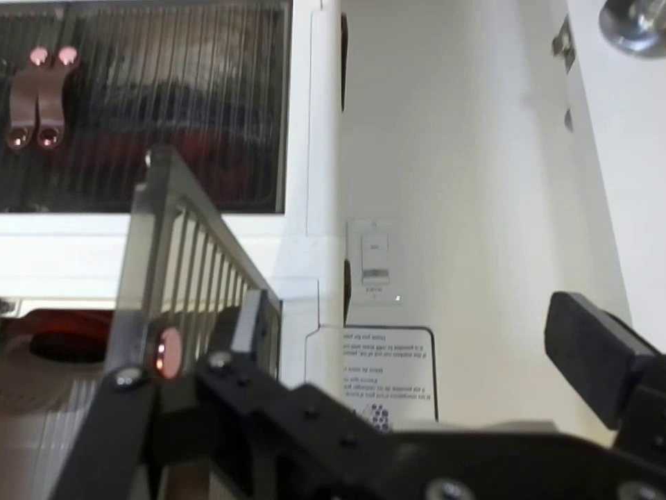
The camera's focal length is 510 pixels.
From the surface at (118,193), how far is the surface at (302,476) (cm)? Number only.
31.6
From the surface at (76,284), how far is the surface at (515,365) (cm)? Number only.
39.5
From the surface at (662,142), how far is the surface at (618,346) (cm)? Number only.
48.3
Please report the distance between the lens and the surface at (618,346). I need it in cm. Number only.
13.1
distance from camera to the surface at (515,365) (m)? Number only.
0.500
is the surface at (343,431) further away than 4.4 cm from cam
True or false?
True.
